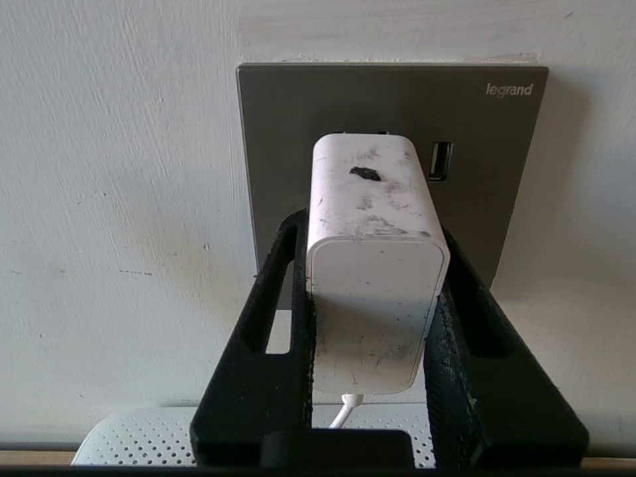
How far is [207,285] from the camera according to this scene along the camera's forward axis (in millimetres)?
180

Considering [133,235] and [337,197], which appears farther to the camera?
[133,235]

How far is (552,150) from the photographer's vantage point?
151 mm

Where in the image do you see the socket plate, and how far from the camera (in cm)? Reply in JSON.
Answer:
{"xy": [297, 133], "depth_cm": 14.3}

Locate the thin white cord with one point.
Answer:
[347,407]

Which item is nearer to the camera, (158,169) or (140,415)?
(158,169)

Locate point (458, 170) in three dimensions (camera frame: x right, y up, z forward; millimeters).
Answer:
(49, 23, 149)

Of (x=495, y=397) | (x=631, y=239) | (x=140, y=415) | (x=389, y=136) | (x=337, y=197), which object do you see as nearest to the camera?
(x=495, y=397)

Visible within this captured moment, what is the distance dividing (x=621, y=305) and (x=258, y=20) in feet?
0.603

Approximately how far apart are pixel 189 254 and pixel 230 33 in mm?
84

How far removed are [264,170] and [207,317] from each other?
76 millimetres

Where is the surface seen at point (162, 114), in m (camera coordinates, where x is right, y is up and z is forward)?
(-0.053, 0.042, 0.148)

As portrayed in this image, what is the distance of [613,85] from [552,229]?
0.176 feet

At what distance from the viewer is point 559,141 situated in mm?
149

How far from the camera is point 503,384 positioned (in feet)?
0.240

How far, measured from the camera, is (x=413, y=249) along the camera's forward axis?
0.091 meters

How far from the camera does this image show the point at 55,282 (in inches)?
7.15

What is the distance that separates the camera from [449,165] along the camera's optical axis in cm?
14.8

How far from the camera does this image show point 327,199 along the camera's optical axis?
102 mm
